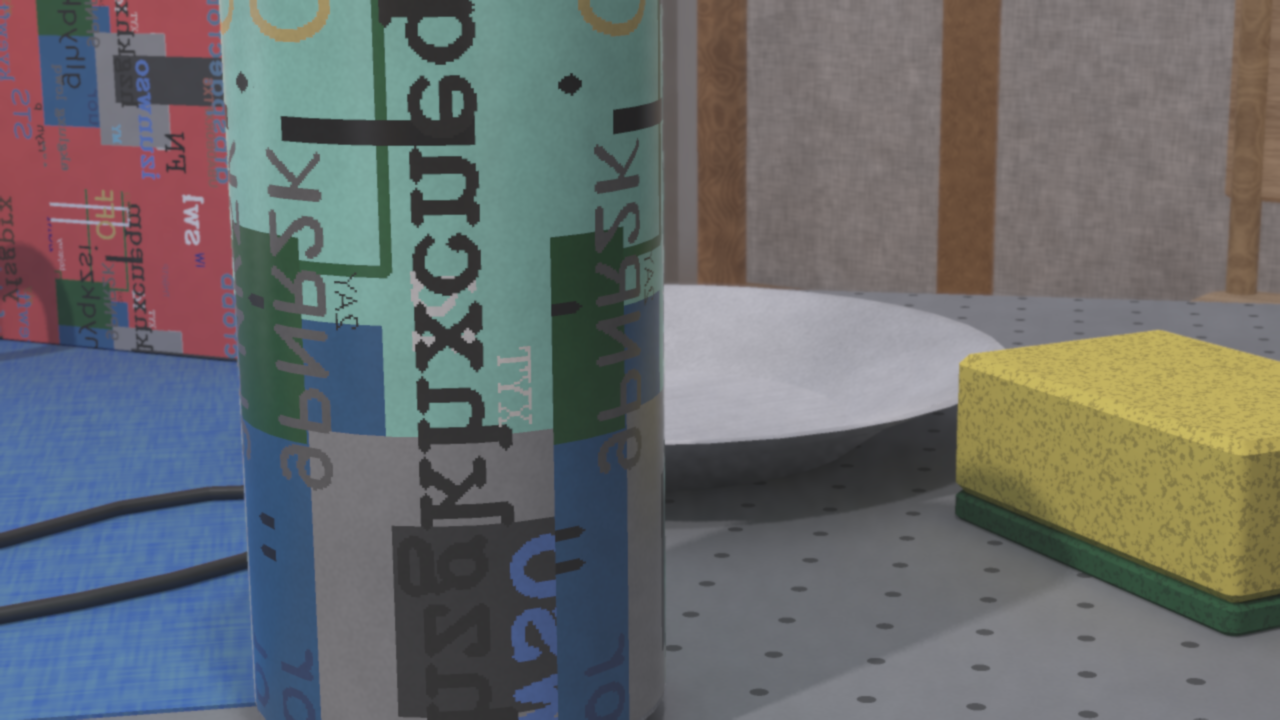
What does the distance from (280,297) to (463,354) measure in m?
0.029

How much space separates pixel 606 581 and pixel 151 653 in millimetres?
99

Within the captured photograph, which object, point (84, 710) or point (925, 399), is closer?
point (84, 710)

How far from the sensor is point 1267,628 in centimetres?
37.2

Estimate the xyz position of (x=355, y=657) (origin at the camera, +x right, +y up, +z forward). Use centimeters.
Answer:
(-4.2, -4.3, 30.3)

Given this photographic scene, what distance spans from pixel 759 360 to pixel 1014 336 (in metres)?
0.104

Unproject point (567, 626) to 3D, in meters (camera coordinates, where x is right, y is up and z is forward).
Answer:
(-0.011, -0.039, 0.305)

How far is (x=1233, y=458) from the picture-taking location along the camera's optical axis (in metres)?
0.363

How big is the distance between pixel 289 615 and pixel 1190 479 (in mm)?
165

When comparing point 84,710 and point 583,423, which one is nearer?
point 583,423

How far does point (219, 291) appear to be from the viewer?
1.932 feet

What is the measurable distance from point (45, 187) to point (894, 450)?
10.59 inches

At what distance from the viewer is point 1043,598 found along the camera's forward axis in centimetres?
39.1

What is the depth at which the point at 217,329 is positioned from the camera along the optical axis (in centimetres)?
59.2

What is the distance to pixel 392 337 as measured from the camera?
11.43 inches

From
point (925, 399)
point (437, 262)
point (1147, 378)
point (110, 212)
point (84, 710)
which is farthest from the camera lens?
point (110, 212)

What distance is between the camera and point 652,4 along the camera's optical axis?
0.994 feet

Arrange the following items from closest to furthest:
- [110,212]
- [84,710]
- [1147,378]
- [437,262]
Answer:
1. [437,262]
2. [84,710]
3. [1147,378]
4. [110,212]

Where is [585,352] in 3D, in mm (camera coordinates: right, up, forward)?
(-8, 1, 299)

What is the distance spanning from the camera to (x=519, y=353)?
0.293 meters

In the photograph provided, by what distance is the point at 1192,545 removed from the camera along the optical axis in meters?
0.374

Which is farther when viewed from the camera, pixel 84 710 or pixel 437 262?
pixel 84 710

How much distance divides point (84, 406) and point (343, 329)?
271 mm
